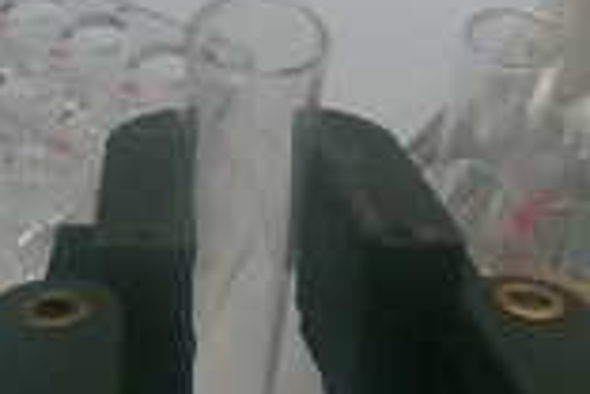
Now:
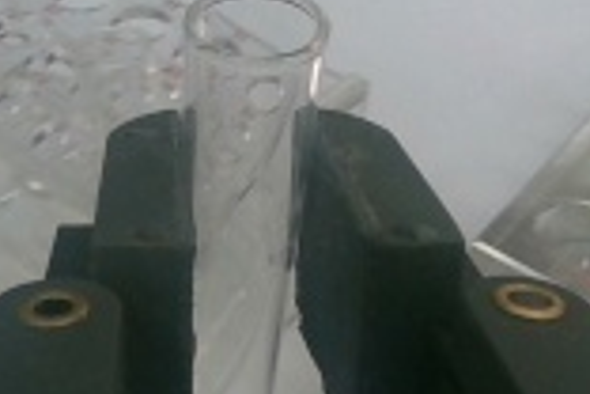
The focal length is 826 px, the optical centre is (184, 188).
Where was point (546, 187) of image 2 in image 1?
[428, 147]
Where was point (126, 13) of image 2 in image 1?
out of view
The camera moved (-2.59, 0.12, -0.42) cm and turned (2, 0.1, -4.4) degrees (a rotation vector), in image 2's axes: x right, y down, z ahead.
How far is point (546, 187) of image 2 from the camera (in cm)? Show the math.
Match in image 1: (428, 147)
Lens distortion: small
Corrected for the turn = (428, 147) rotated by (-2, -0.1, 4.4) degrees = (428, 195)
Shift in x = 428 - 546 = -118 px
Pixels from centre = 428 - 184 = 244 px
Depth = (focal length * move right - pixels from centre * move ahead) / shift = (826 * (-2.59) - 244 * (-0.42)) / (-118) = (-2139.34 - (-102.48)) / (-118) = -2036.86 / (-118) = 17.3 cm
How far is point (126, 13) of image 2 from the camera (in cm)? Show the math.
Match in image 1: out of view, so can't triangulate
Depth by eye ≈ 23.8 cm
